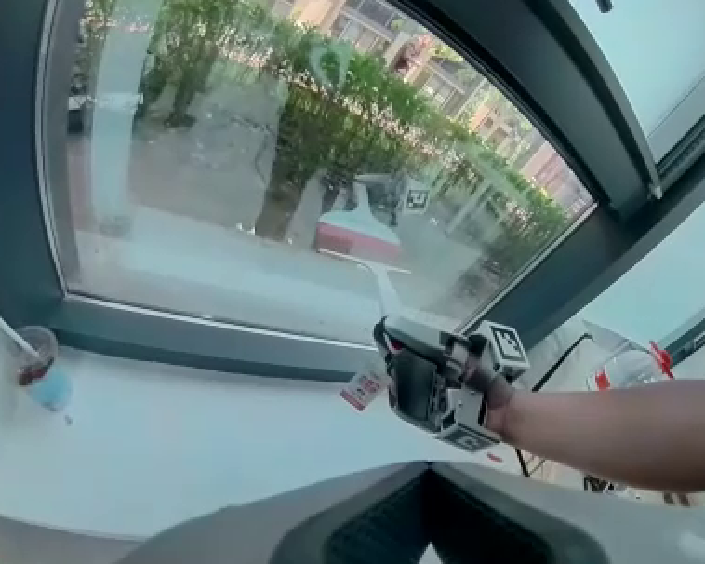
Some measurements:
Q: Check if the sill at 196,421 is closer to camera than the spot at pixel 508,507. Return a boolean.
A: False
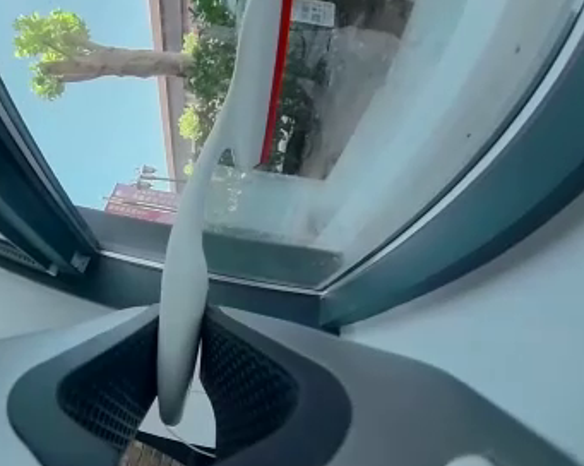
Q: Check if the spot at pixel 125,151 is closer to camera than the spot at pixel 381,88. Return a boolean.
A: False
